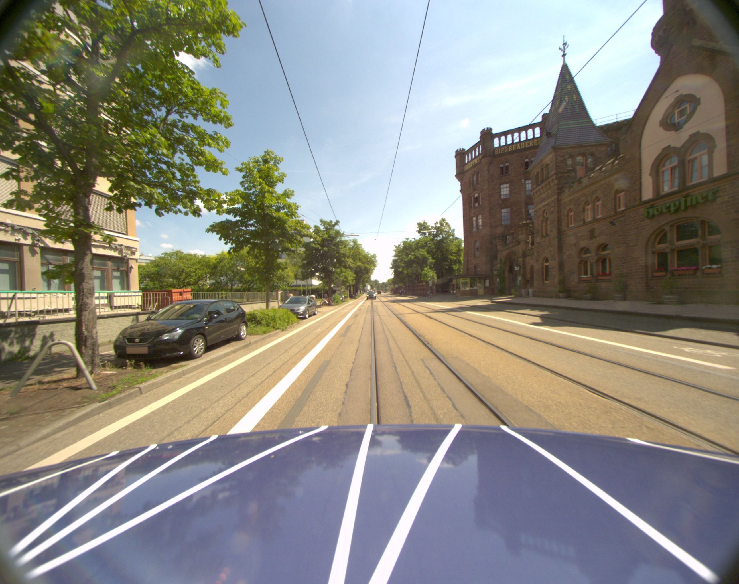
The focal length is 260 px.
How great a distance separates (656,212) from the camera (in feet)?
42.7

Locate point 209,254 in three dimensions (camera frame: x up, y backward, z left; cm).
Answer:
(565, -3655, 2272)

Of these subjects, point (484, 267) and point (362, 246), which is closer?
point (484, 267)

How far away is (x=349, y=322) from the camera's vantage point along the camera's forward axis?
13.9m

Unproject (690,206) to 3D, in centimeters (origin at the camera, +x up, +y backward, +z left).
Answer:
(395, -1160, -1431)

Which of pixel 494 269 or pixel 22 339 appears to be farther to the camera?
pixel 494 269

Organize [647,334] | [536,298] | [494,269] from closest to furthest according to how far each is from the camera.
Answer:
[647,334] < [536,298] < [494,269]

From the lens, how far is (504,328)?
9.96m

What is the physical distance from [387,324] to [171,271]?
107ft

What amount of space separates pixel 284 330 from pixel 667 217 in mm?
19229

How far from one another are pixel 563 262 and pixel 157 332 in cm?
2470

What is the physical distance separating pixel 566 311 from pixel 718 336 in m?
7.17

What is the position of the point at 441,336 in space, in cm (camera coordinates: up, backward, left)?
(-141, -874, -237)

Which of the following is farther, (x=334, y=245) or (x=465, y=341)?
(x=334, y=245)

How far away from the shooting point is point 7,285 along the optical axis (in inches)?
521

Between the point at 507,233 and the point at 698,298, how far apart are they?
1024 inches

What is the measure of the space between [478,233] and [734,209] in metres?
29.0

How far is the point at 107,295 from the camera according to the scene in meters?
17.8

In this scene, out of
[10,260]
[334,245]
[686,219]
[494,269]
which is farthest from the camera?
[494,269]

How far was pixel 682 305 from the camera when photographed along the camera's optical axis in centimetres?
1186

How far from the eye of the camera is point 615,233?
52.3 ft

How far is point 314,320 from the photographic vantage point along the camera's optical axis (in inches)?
638

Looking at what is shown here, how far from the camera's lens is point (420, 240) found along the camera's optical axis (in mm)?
69111
